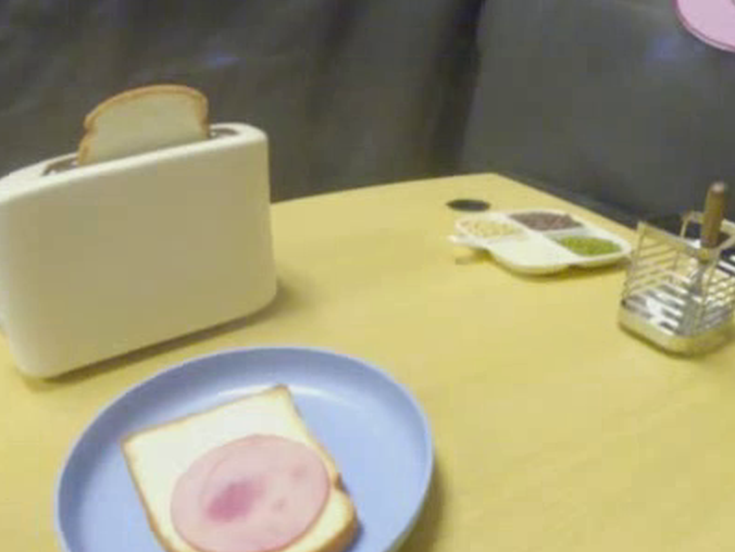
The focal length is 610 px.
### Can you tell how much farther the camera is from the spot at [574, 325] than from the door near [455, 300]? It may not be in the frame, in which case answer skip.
skip

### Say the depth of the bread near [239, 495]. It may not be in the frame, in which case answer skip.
29 centimetres

